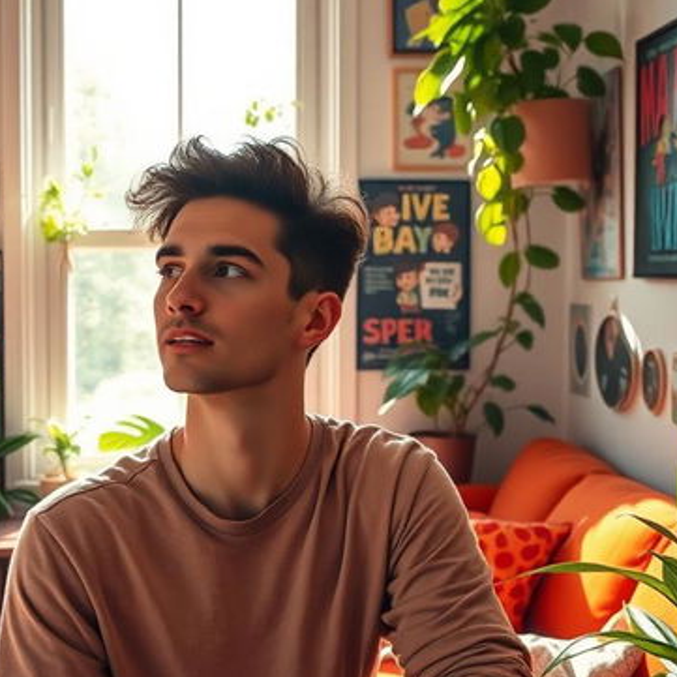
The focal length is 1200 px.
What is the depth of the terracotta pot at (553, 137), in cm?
343.4
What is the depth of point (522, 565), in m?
2.99
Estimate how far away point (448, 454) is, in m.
3.76
